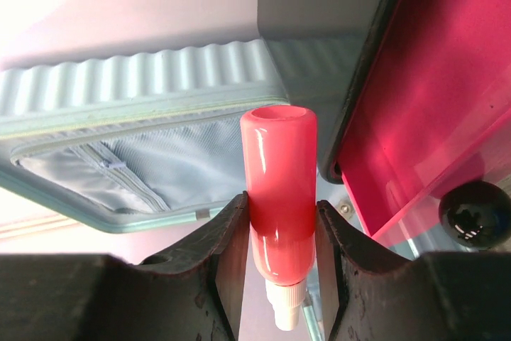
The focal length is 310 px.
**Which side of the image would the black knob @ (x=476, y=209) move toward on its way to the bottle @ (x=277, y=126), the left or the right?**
left

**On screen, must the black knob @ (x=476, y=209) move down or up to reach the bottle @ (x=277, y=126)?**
up

